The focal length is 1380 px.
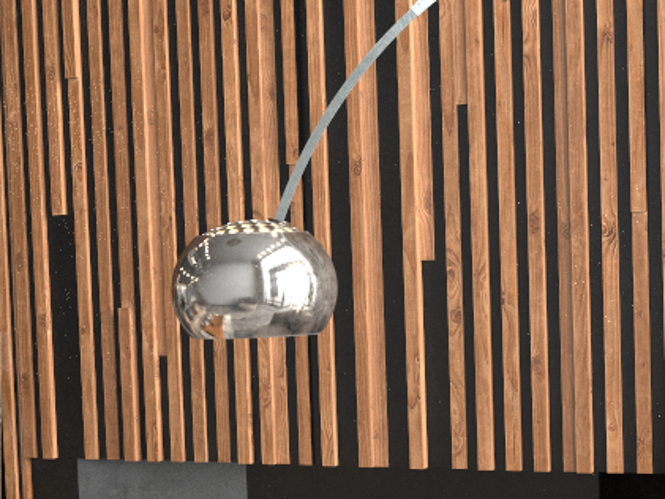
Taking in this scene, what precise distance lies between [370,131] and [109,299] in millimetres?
1074

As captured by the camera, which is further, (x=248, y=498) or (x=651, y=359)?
(x=248, y=498)

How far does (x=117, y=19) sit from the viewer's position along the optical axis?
462cm

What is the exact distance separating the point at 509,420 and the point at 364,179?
2.81 ft

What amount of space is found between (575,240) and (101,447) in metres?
1.77

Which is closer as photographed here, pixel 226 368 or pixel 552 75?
pixel 552 75

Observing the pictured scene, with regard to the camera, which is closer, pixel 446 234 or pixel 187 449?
pixel 446 234

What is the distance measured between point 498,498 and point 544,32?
1.54 metres

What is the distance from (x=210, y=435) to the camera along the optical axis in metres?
4.50

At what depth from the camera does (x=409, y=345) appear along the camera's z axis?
4.19m

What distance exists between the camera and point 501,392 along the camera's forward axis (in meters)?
4.12

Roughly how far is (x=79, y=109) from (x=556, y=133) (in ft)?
5.33

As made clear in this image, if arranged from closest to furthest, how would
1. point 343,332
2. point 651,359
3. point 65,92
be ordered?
point 651,359
point 343,332
point 65,92

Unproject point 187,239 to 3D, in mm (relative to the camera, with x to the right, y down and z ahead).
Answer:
(-476, -31, 4518)

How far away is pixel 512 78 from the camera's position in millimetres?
4117

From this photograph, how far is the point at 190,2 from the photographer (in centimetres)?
453

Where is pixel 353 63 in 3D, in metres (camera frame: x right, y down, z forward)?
(0.06, -0.56, 4.28)

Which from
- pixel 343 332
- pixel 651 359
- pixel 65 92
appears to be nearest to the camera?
pixel 651 359

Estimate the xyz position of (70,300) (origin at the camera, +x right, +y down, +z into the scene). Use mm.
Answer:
(-900, 177, 4713)

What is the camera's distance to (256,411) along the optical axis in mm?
4435

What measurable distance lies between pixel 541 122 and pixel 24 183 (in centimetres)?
182

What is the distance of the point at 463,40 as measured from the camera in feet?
13.7

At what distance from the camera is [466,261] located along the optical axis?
4165 millimetres
